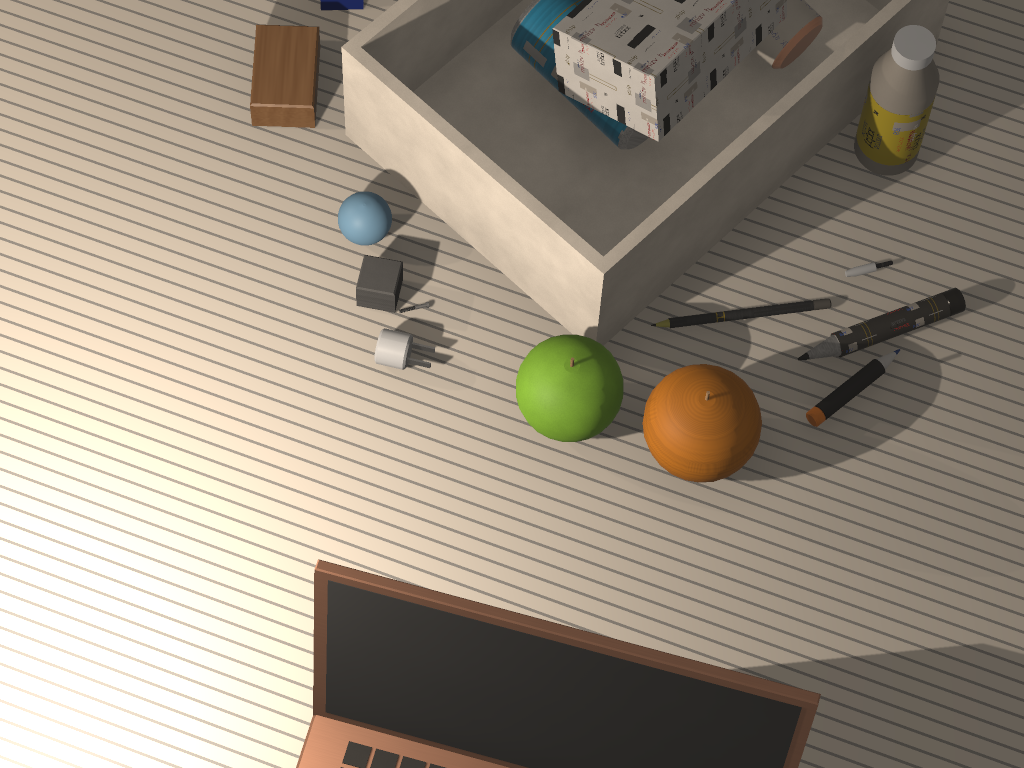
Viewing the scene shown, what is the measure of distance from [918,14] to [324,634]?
0.665 meters

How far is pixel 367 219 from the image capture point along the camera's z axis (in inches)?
82.82

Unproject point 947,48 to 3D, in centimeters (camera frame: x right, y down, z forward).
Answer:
(33.5, -25.8, 222.7)

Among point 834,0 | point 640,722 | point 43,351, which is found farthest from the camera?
point 834,0

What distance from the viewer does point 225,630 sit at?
6.553 ft

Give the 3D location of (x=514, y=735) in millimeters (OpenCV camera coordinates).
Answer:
(2, 231, 1905)

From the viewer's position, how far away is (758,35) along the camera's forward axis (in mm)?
2124

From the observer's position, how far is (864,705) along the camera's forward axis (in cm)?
198.5

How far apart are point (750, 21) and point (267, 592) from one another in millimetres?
541

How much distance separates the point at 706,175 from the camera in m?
2.031

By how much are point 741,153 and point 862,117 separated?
5.64 inches

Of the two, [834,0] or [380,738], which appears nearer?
[380,738]

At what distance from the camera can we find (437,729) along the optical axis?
192.7 cm

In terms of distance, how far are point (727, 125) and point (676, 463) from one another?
310 mm

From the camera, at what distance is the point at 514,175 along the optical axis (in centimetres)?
216.3

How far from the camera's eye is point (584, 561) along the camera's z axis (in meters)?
2.028

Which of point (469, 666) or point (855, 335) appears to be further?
point (855, 335)
